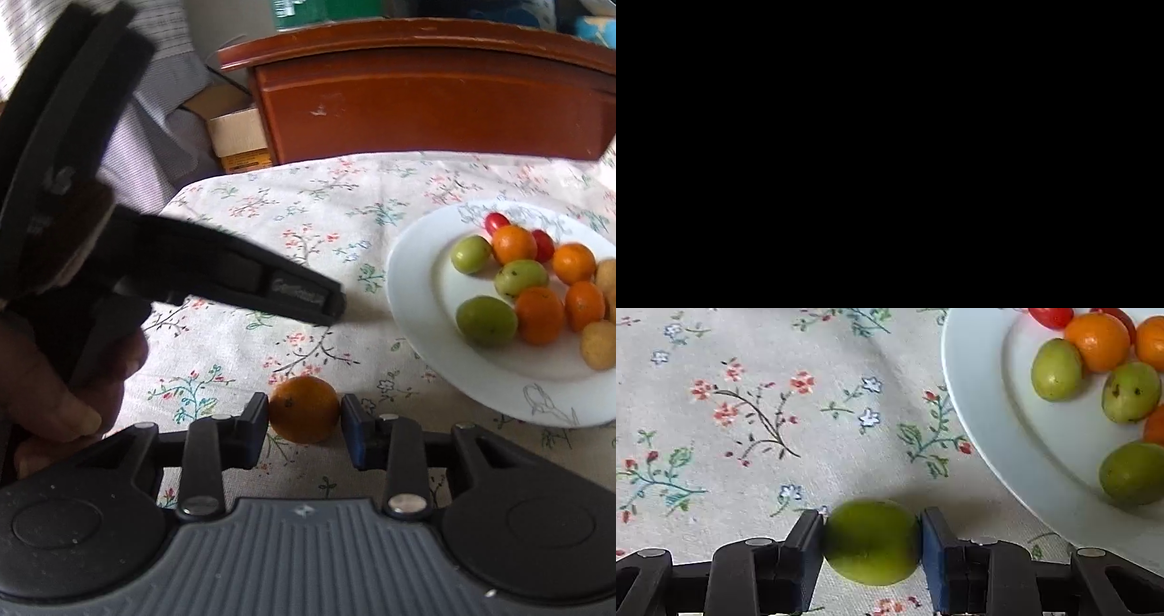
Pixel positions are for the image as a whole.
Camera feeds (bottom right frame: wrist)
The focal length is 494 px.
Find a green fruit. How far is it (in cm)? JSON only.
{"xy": [872, 542], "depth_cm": 14.0}
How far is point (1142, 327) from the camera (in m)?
0.237
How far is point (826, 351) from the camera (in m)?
0.228
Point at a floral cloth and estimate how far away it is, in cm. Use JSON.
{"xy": [717, 369], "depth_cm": 22.0}
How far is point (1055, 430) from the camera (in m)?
0.207
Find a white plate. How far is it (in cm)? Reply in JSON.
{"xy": [981, 369], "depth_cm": 21.5}
